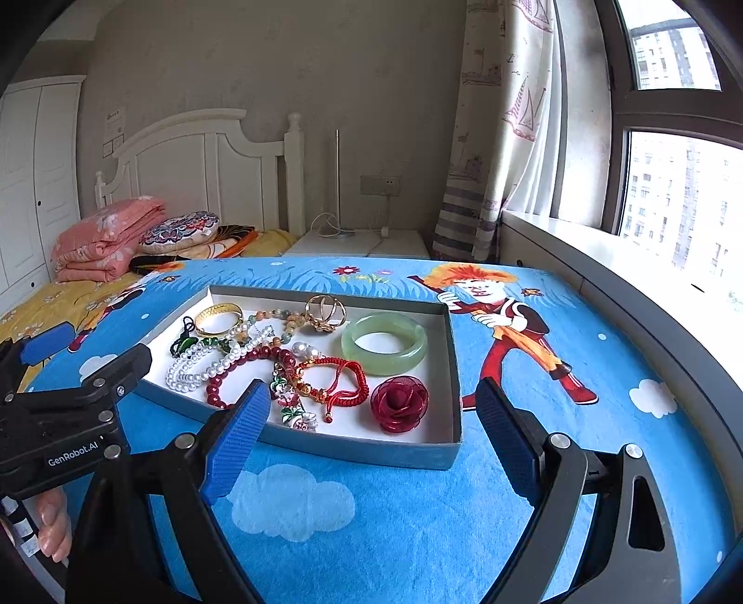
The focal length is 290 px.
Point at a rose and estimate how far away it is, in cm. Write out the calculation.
Location: (400, 402)
Edges: (375, 419), (426, 388)
Size in pixels = √((426 − 375)² + (419 − 388)²) = 60 px
Real size ≈ 4.1 cm
Distance from the camera = focal length × real size / size in pixels = 290 × 4.1 / 60 = 19.8 cm
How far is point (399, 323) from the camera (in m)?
0.28
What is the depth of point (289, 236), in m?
1.18
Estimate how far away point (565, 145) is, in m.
0.62
